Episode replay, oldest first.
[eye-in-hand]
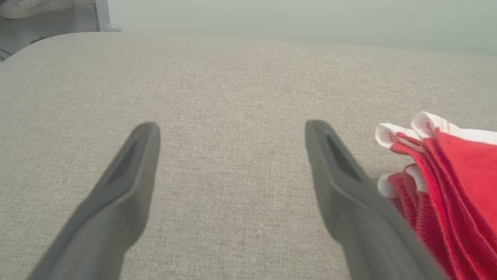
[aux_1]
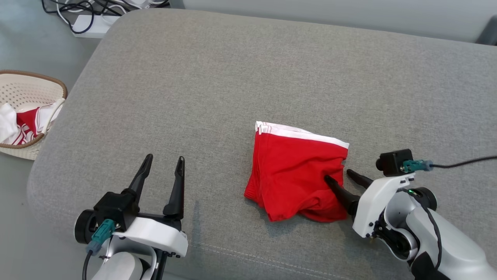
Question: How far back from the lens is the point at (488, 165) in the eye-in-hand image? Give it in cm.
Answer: 21.9 centimeters.

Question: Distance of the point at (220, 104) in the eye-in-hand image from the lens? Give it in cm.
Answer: 35.9 centimeters.

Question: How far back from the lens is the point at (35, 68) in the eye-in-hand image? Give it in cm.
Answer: 41.5 centimeters.

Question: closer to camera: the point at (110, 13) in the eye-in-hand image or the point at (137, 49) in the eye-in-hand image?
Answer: The point at (137, 49) in the eye-in-hand image.

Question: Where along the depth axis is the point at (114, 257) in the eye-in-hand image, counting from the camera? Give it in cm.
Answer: 7.3 centimeters.

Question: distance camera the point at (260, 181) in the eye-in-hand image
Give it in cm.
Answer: 28.3 centimeters.

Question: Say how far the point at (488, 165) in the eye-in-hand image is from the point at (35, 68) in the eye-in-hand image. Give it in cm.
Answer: 44.8 centimeters.

